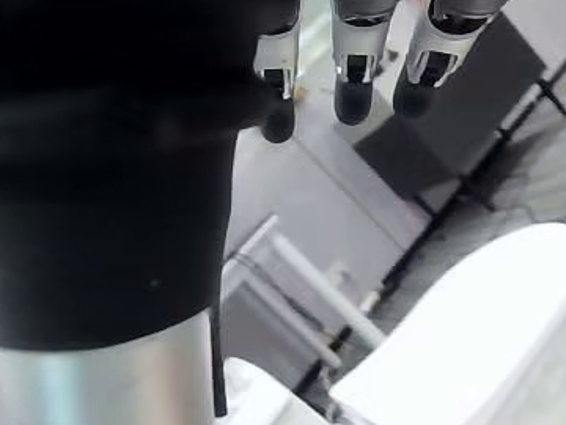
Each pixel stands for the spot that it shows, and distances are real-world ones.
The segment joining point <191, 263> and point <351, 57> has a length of 10.4 cm.
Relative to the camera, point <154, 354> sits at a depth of 7.8 cm.
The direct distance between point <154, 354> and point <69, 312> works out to 1.5 cm.
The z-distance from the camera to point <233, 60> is 6.6 cm.
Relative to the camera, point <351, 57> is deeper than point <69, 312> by 8.5 cm.
